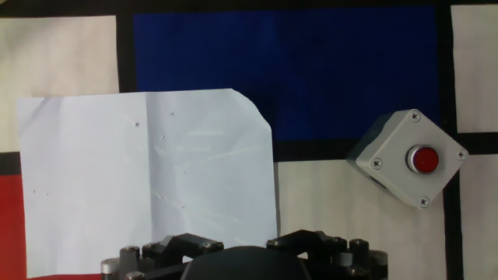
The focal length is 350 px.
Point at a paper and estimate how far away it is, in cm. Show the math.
Pixel: (148, 162)
Endpoints: (23, 188), (272, 173)
Size in the image = √((272 - 23)² + (188 - 173)²) = 249 px
Physical size ≈ 29.5 cm
Depth = focal length · physical size / size in the image = 350 · 29.5 / 249 = 41.5 cm
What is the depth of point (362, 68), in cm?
42.8
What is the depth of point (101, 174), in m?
0.420
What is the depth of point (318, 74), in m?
0.427
